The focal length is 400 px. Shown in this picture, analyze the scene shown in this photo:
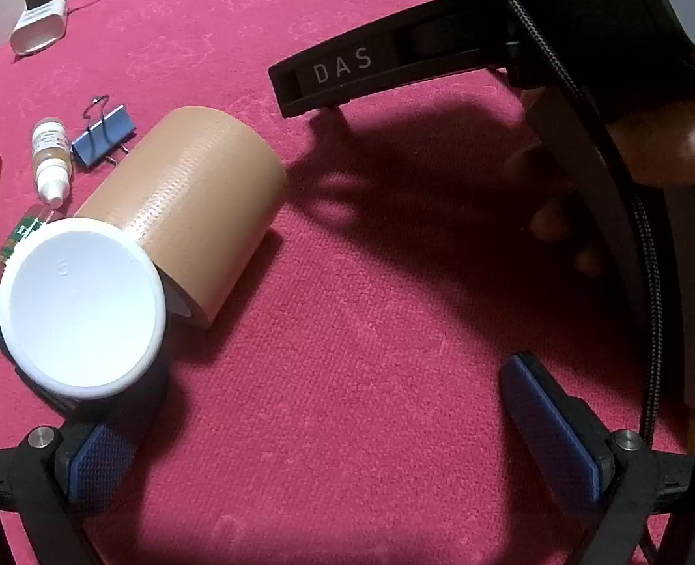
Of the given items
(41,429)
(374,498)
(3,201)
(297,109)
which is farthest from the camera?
(3,201)

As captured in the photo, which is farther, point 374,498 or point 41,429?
point 374,498

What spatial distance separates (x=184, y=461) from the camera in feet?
0.319

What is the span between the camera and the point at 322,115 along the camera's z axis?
17.3 cm

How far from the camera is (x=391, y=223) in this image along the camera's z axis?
14.1cm

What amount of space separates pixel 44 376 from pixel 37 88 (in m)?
0.264

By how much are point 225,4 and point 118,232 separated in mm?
282

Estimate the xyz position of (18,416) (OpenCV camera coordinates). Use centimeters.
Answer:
(-10.9, 4.9, 9.5)

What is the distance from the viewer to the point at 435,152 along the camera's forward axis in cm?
16.2

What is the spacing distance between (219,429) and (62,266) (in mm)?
62

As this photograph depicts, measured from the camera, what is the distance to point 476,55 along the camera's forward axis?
0.080 metres

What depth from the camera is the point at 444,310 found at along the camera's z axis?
0.408 feet

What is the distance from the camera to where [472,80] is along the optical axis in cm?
19.6

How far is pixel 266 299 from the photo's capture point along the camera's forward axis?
0.125 m

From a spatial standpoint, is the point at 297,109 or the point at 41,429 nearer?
the point at 41,429

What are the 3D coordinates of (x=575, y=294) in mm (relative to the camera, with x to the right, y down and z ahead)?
(82, 6, 127)

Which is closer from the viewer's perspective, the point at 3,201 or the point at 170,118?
the point at 170,118

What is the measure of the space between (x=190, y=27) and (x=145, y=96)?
0.309 ft

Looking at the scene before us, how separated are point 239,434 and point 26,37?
378 mm

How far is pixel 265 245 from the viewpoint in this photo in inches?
5.32

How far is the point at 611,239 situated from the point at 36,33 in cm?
42.6

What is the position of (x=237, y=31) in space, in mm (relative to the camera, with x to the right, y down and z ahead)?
(-73, -167, 223)

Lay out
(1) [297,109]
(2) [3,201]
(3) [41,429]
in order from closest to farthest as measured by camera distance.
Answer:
(3) [41,429], (1) [297,109], (2) [3,201]
